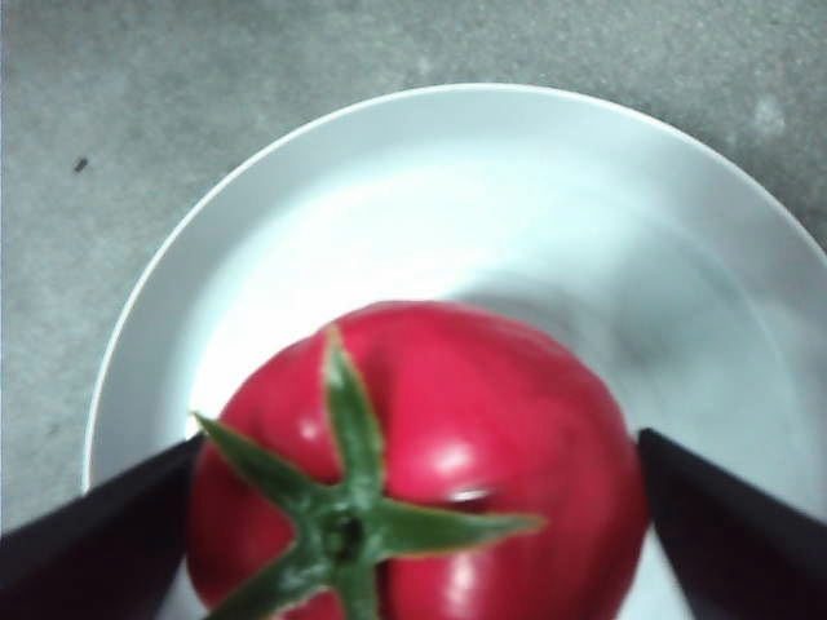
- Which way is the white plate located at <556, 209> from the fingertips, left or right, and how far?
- Right 0.032 m.
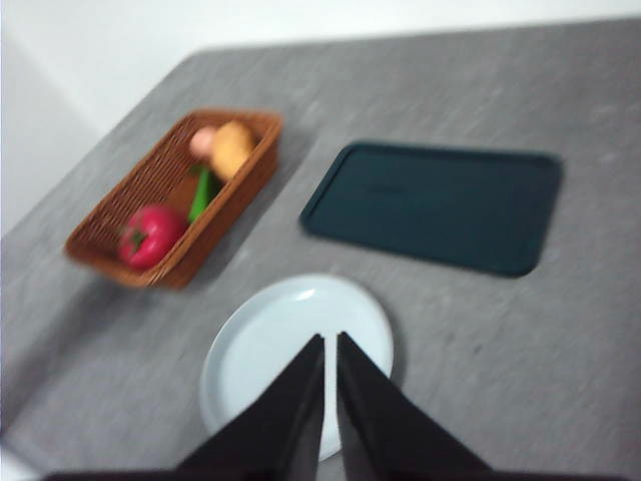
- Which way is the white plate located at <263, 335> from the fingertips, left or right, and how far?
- Left 0.066 m.
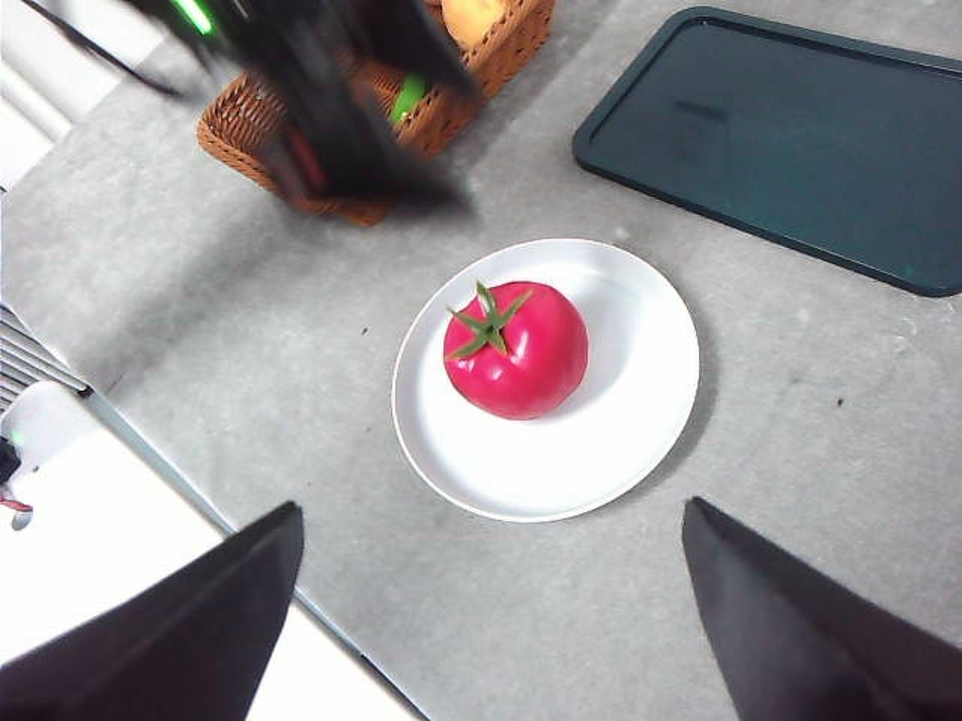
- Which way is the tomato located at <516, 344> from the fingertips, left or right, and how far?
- Right 0.012 m.
